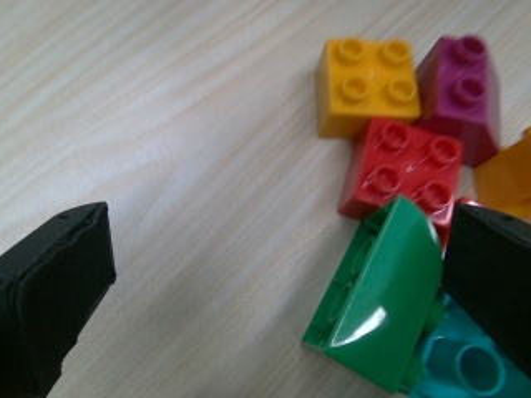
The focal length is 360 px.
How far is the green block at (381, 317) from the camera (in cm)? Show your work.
True span ≈ 4.5 cm
Edge pixels: (354, 371), (429, 223)
Span in the image = sqrt((429 - 354)^2 + (371 - 223)^2) = 166 px
Distance = focal length * true span / span in the image = 360 * 4.5 / 166 = 9.8 cm
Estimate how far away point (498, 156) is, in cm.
12.5
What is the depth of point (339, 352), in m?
0.089
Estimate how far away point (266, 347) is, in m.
0.117
